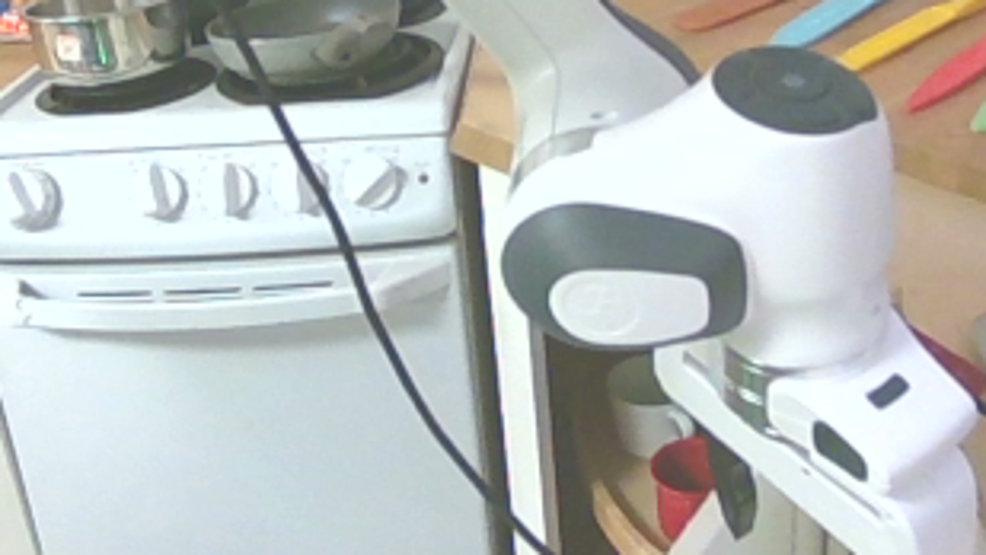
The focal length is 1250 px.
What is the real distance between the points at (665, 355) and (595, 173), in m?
0.208
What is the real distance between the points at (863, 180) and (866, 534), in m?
0.200
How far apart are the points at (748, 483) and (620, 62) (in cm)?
27.5
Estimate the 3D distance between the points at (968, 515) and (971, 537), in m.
0.016
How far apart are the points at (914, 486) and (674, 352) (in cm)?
16.5
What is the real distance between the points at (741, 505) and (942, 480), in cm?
18.4
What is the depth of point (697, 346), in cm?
67.3
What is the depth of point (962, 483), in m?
0.572
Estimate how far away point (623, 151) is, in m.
0.544
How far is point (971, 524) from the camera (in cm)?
58.1
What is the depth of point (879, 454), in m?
0.552
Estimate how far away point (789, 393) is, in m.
0.575
